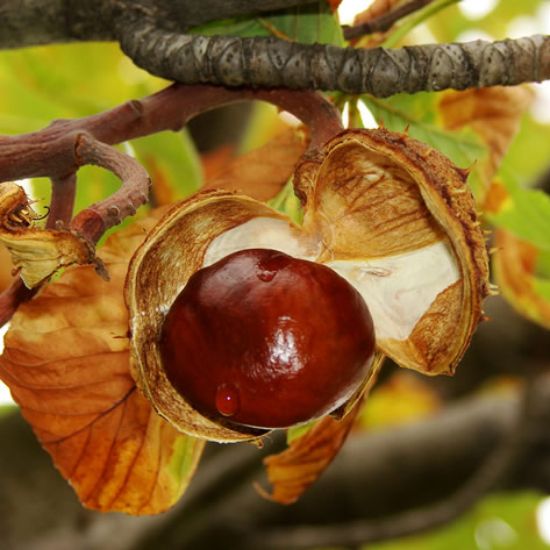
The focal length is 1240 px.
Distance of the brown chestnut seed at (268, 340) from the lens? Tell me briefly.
The estimated depth of the brown chestnut seed at (268, 340) from the camera is 0.187 meters.
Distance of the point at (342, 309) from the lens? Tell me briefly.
The estimated depth of the point at (342, 309) from the camera is 0.193 meters.
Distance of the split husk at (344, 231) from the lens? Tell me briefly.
The estimated depth of the split husk at (344, 231) from the camera is 0.213 meters.
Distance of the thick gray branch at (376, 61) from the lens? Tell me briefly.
The estimated depth of the thick gray branch at (376, 61) from the camera is 0.200 meters.
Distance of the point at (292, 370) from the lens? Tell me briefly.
The estimated depth of the point at (292, 370) from the camera is 0.187 meters.
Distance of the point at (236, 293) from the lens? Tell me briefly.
The estimated depth of the point at (236, 293) from the camera is 0.191 meters.
